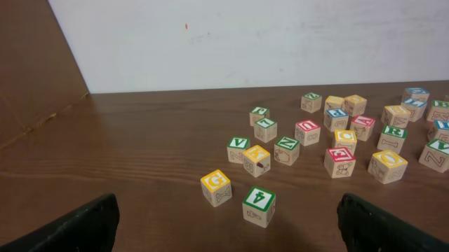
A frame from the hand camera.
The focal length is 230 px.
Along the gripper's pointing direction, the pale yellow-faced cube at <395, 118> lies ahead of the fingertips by 284 millimetres.
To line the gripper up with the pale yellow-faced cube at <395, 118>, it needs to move 290 millimetres right.
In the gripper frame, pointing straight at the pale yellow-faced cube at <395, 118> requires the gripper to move down.
